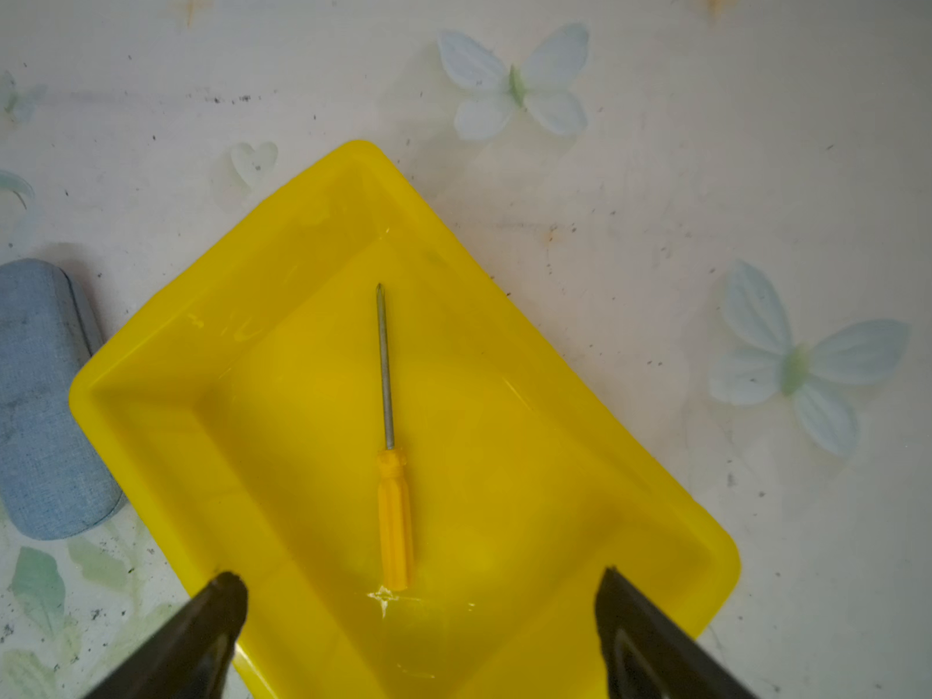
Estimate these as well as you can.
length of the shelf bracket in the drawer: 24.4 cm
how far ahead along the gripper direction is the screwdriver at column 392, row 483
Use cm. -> Only counting the approach direction, the screwdriver at column 392, row 483 is forward of the fingertip plane by 10.4 centimetres.
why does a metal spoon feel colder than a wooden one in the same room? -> metal conducts heat away from your hand faster than wood does.
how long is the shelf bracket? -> the shelf bracket is 24.4 cm long.
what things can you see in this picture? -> yellow tray, screwdriver, blue-grey case, dark gripper fingers
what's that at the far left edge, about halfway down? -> a blue-grey fabric case
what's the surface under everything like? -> it's a pale, speckled surface decorated with butterflies and leaves.
